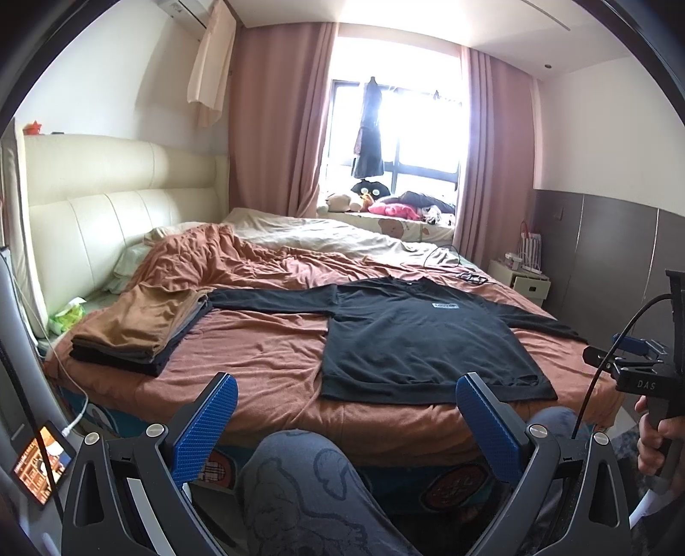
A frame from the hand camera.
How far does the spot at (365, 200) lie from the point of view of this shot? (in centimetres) Approx. 218.7cm.
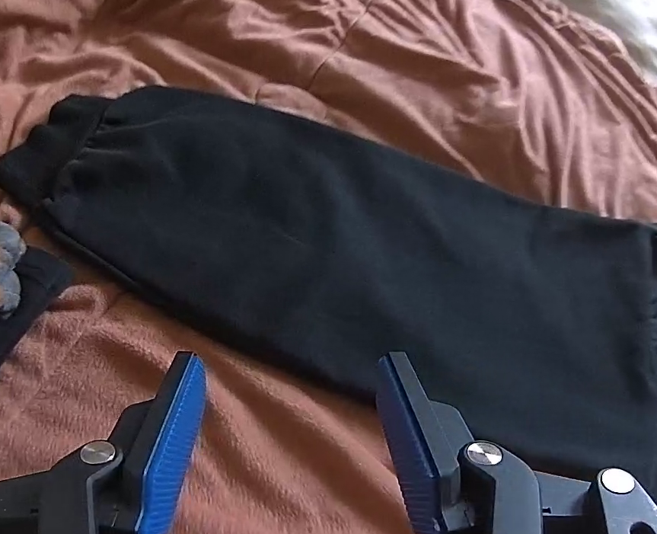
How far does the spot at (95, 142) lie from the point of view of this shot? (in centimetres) Approx. 25.4cm.
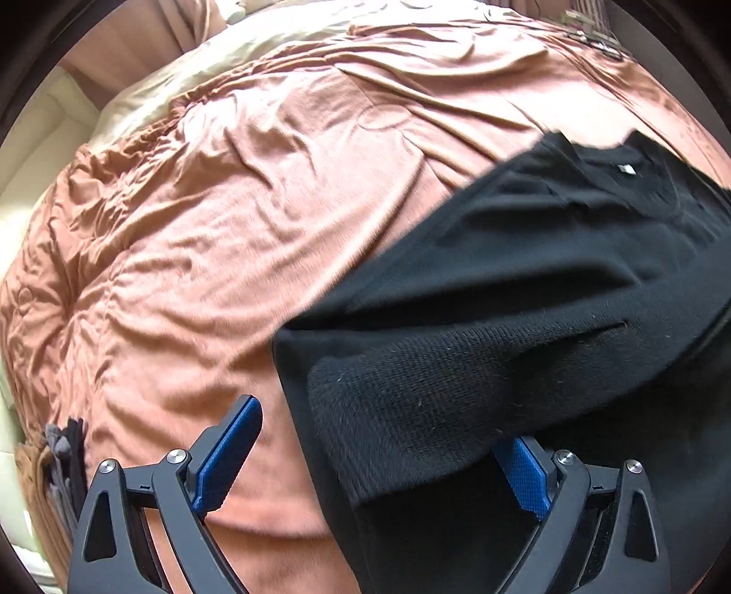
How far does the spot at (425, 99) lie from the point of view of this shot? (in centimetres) Approx. 21.9cm.
